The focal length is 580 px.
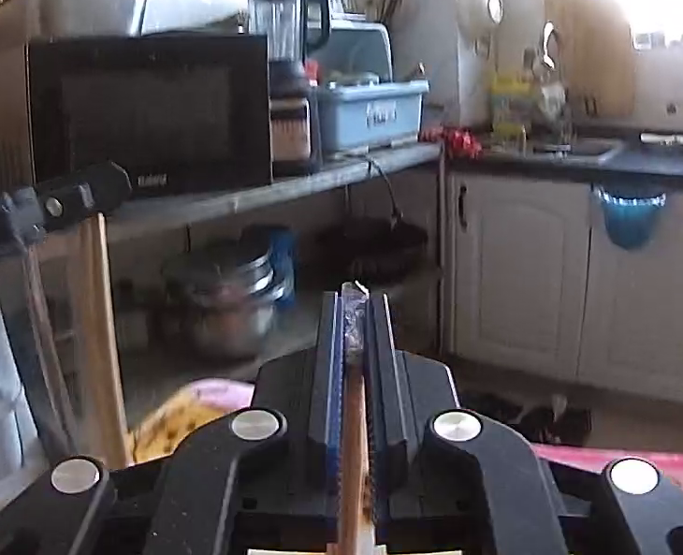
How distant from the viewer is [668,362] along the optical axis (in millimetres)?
1361

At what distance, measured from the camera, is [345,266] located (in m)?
1.49

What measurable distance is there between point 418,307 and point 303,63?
87.2 centimetres

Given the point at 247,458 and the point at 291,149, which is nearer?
the point at 247,458

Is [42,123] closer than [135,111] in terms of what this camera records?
Yes

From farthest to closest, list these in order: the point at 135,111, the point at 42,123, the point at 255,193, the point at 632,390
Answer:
the point at 632,390 > the point at 255,193 > the point at 135,111 > the point at 42,123

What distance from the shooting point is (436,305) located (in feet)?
5.68

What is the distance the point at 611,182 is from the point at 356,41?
0.81 meters

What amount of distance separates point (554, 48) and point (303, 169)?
95.8cm

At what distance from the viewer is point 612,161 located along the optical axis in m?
1.37

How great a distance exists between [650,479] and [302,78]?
1167mm

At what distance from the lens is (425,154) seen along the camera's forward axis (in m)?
1.49

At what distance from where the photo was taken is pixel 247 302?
111.2 centimetres

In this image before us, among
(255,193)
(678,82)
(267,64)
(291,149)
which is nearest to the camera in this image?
(267,64)

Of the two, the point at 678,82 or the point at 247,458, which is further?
the point at 678,82

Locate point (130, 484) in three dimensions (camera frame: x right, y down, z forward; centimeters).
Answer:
(-3.2, 3.3, 8.0)

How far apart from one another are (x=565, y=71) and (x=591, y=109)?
0.16 m

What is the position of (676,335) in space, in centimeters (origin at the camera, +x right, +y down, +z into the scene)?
(87.1, 18.7, 132.3)

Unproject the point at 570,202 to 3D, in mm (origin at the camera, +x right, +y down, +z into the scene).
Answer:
(595, -180, 1404)

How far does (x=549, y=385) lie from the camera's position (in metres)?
1.62

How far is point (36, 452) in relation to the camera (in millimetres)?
886

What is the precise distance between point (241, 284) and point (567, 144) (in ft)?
3.53

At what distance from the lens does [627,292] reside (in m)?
1.38
